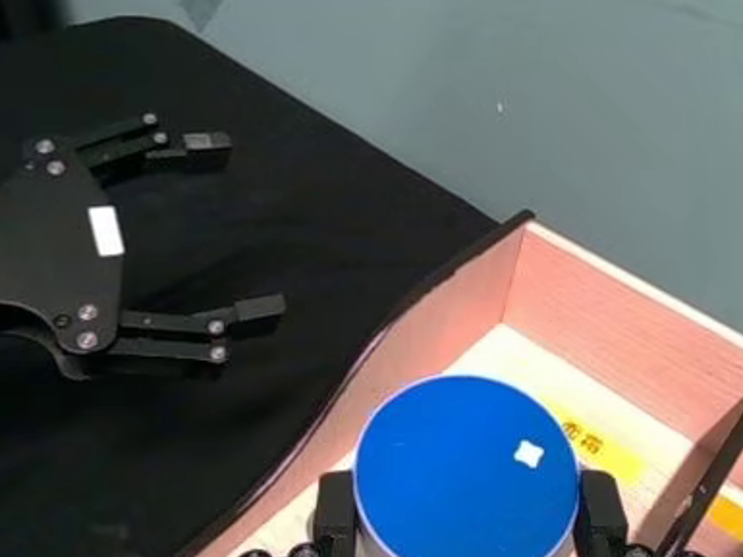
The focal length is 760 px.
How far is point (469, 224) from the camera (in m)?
0.536
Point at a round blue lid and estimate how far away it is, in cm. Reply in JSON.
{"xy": [464, 465], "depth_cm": 15.5}
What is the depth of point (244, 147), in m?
0.571
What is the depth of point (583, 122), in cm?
46.4
